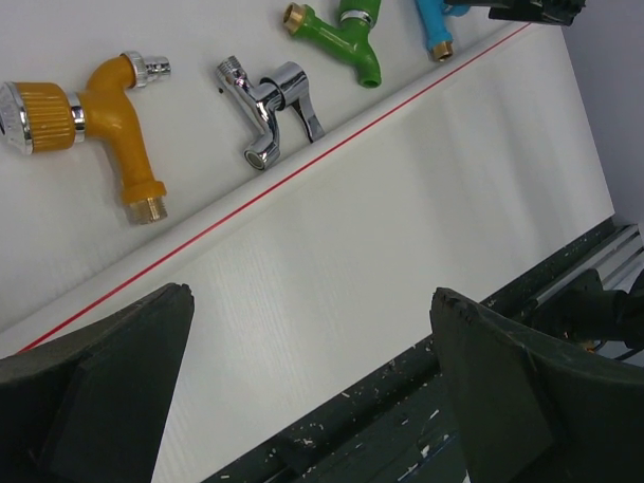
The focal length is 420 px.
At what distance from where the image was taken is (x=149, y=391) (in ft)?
0.37

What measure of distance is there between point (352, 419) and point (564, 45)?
67.7cm

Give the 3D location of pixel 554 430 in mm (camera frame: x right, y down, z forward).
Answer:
(41, 33, 72)

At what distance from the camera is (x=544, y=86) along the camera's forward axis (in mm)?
611

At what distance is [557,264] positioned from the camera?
0.57m

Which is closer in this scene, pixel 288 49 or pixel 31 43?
pixel 31 43

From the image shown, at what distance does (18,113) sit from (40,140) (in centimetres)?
1.6

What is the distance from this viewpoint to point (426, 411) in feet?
1.27

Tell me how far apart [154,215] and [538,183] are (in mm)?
509

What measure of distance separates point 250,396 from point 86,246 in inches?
5.87

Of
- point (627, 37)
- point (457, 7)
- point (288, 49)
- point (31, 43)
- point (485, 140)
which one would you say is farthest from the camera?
point (627, 37)

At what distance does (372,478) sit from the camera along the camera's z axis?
341mm

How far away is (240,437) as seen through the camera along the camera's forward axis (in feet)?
0.94

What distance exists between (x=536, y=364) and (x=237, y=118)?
0.29 m

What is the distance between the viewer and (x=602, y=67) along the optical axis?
2.282ft

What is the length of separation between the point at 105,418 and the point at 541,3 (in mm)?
445

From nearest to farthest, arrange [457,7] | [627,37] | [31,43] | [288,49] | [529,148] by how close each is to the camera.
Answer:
[31,43] < [288,49] < [457,7] < [529,148] < [627,37]

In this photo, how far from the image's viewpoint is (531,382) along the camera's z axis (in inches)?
3.15

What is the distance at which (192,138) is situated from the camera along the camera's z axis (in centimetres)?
29.6

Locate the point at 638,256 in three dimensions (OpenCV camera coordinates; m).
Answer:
(0.549, 0.026, 0.718)

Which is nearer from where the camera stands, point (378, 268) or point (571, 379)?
point (571, 379)

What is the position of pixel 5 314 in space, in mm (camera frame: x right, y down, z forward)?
(-172, 40, 221)

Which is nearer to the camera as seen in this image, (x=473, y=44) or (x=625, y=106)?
(x=473, y=44)
